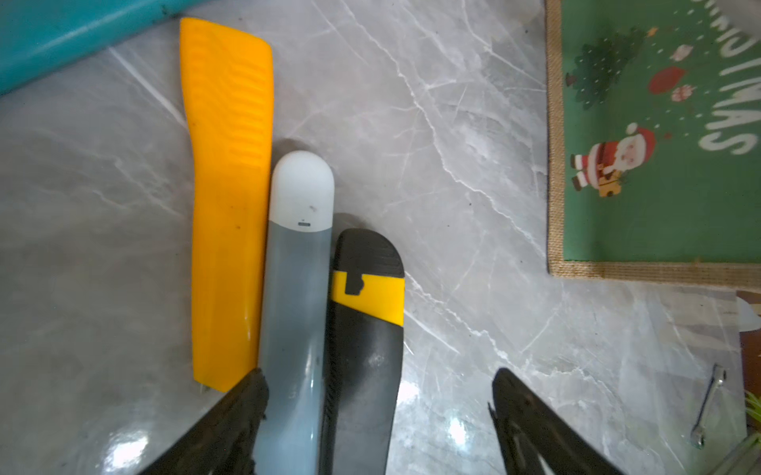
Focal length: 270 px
> For the orange cutter to be kept by the crop, which half of the frame should be trimmed off, right or left?
right
> Suppose the planner flips the frame vertically. Which side, right or left, holds the orange cutter?
left
